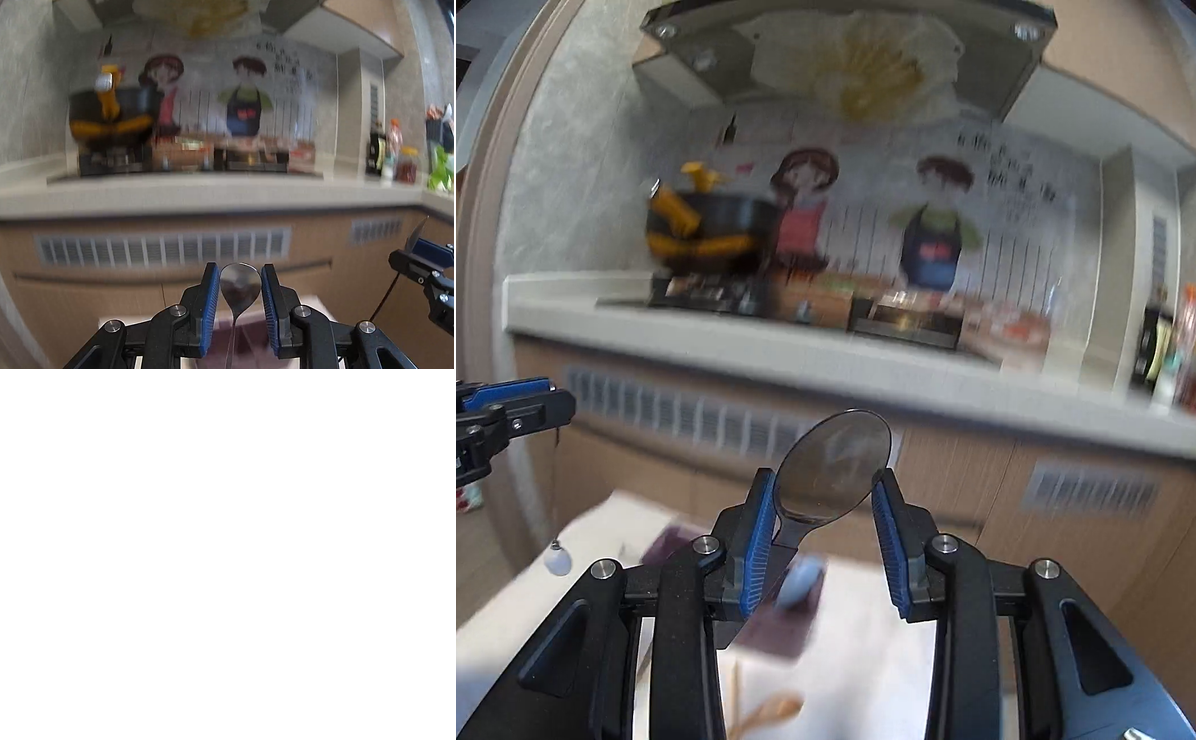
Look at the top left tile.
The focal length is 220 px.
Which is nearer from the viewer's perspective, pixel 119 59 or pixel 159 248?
pixel 159 248

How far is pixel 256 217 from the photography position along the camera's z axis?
0.434 meters

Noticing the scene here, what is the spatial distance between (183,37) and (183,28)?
0.103 meters

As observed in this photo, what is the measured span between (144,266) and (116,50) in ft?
3.066

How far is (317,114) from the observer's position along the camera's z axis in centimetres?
102.8

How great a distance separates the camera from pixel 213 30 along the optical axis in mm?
748

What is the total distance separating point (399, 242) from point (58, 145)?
1.429m

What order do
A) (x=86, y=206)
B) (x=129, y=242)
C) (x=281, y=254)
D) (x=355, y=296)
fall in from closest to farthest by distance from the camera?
1. (x=86, y=206)
2. (x=129, y=242)
3. (x=281, y=254)
4. (x=355, y=296)

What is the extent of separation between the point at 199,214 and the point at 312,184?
9.26 inches

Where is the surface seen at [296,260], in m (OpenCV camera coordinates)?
(0.169, 0.181, 0.479)

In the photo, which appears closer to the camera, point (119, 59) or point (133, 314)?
point (133, 314)

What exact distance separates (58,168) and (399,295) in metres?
1.503

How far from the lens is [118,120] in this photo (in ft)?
1.581

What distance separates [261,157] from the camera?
0.682 metres

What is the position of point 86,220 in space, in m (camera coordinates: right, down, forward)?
(-0.276, 0.059, 0.355)

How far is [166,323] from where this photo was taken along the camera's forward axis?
63mm

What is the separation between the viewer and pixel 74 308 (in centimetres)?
37.2

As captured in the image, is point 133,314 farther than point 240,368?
Yes

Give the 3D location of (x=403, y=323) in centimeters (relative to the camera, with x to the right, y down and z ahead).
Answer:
(71.6, 53.8, 51.6)

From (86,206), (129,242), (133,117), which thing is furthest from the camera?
(133,117)

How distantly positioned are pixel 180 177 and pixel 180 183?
15 mm

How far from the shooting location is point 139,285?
0.413 m

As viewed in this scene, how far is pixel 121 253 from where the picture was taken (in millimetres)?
382
